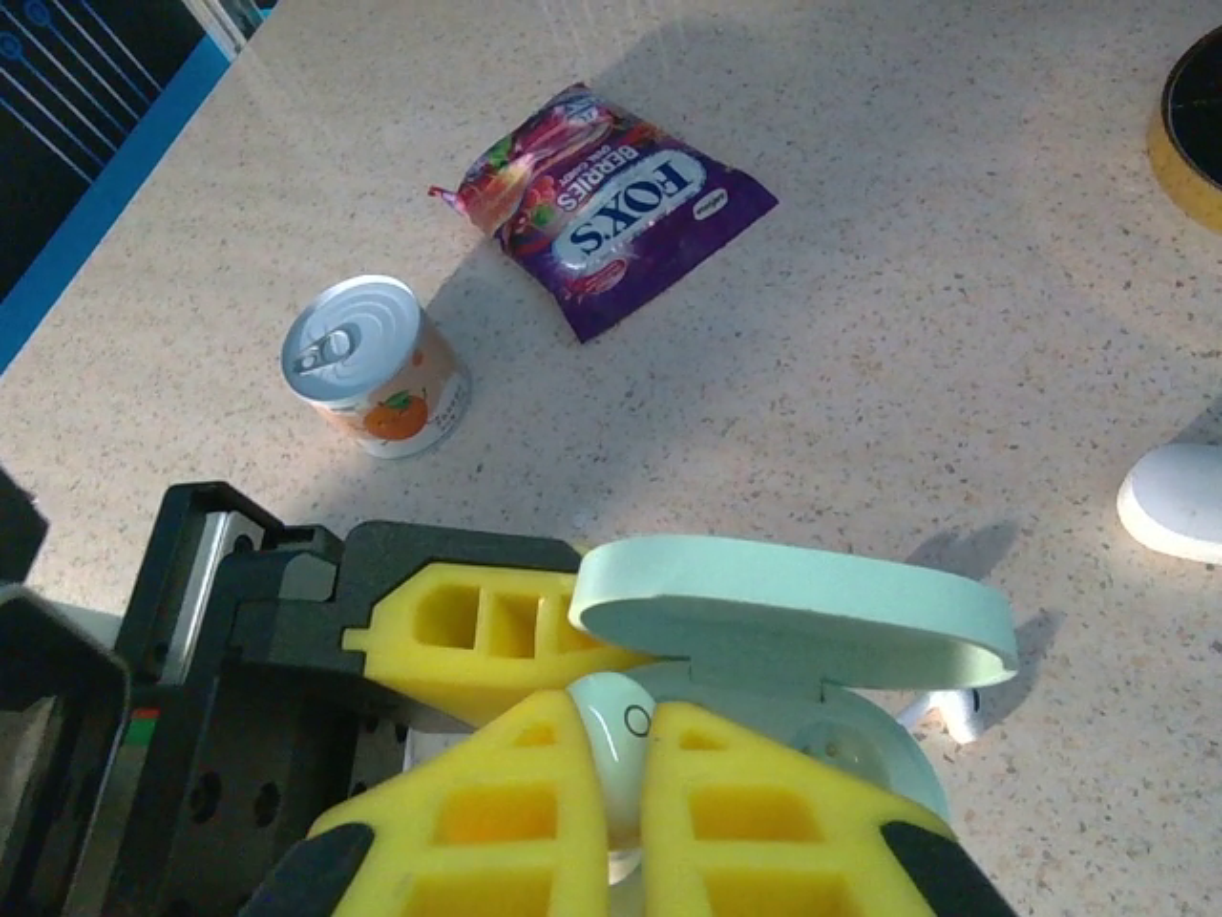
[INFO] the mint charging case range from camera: 4 in
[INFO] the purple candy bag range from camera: 16 in
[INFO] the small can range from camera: 14 in
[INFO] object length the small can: 4 in
